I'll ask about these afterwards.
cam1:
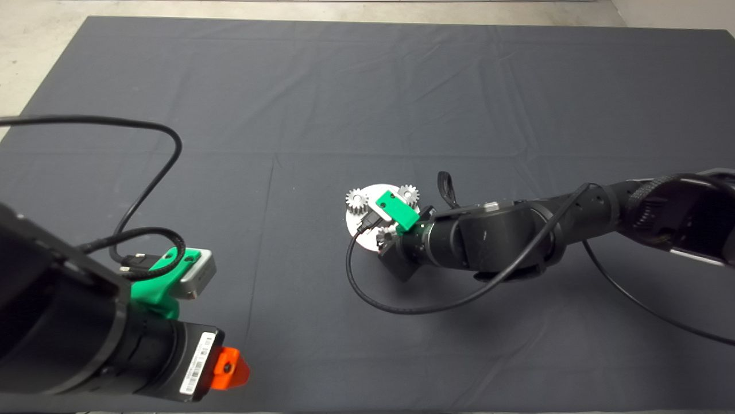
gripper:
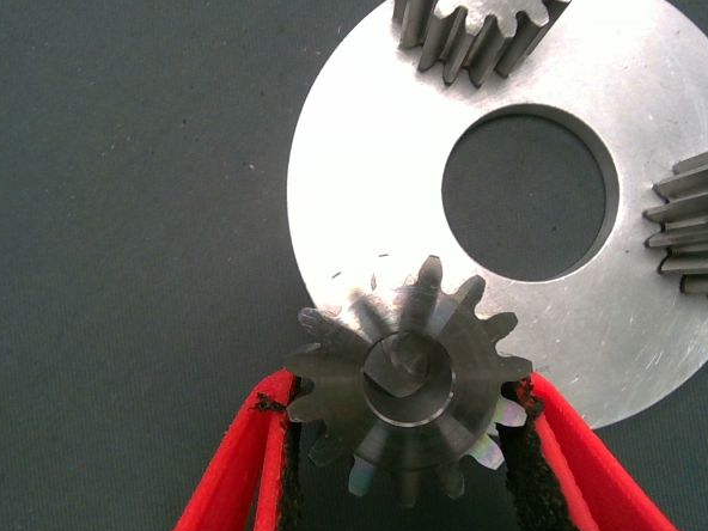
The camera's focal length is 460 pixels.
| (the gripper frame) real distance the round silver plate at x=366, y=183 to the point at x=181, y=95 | 6 centimetres. |
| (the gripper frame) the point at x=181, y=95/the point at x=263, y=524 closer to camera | The point at x=263, y=524. |
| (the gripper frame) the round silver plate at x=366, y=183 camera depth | 13 centimetres. |
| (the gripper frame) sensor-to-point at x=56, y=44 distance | 14 centimetres. |
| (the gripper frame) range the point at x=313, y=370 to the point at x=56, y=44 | 14 centimetres. |
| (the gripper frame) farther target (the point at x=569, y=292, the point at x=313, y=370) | The point at x=569, y=292. |
